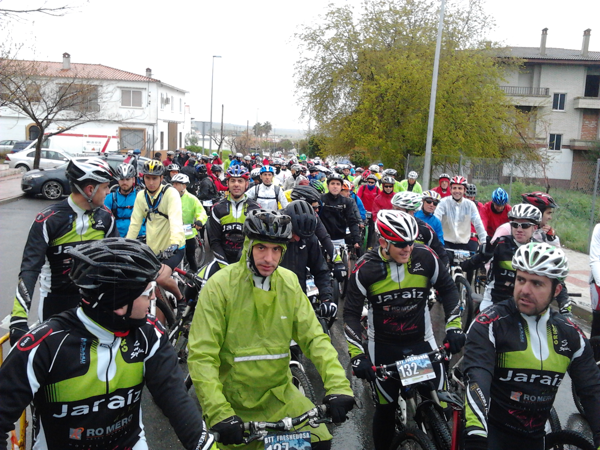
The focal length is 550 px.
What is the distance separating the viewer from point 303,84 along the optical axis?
29.4 metres

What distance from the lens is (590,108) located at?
46.2 m

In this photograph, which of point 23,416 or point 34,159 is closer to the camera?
point 23,416

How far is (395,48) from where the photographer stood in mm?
26656

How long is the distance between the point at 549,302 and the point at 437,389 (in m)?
1.31

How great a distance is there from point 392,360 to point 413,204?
10.5ft

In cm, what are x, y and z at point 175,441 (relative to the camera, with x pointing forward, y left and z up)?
(493, 111, -193)

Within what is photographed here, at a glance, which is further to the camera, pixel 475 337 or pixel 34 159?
pixel 34 159

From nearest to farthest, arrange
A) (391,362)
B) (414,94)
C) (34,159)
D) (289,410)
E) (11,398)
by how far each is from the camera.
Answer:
(11,398)
(289,410)
(391,362)
(414,94)
(34,159)

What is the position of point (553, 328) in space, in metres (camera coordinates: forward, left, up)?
(3.37, -1.55, -0.63)

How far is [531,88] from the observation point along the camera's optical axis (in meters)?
47.1

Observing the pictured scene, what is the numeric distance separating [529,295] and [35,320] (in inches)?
280

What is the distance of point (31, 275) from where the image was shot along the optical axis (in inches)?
161

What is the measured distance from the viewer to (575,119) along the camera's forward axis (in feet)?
154

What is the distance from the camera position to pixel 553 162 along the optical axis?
43.0m

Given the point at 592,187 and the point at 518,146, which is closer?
the point at 592,187

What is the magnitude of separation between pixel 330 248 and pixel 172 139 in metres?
62.8

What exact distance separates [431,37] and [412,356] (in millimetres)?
25254

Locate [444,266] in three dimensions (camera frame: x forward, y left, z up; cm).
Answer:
(483, -127, -36)

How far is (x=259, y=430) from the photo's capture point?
3008mm

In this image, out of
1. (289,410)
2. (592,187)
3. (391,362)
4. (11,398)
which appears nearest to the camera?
(11,398)

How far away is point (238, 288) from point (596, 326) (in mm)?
4713

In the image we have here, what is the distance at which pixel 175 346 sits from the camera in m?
6.20
